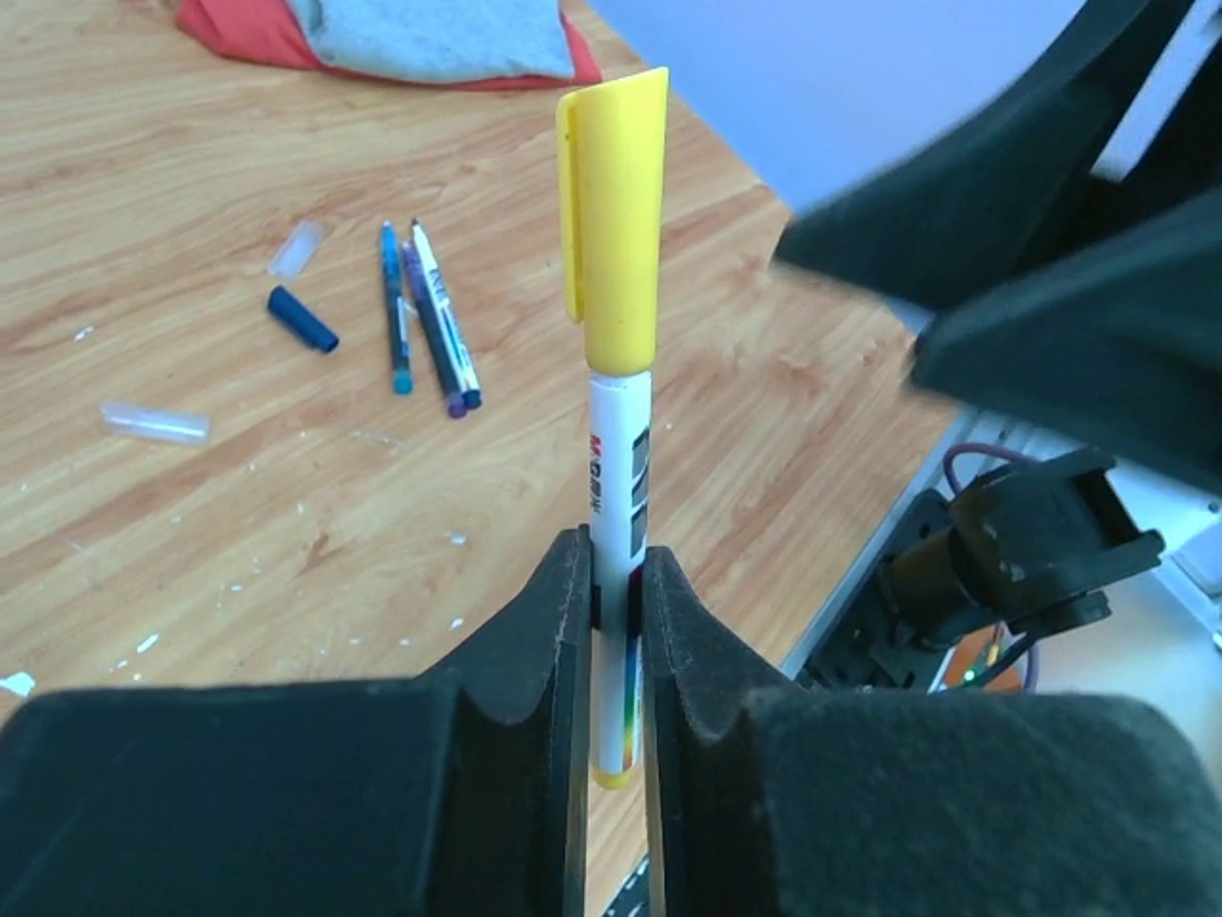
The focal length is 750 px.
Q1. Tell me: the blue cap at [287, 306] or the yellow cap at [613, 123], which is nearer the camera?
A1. the yellow cap

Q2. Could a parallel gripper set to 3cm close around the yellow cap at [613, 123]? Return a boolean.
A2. true

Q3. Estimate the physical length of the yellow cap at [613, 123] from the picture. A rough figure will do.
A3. 4cm

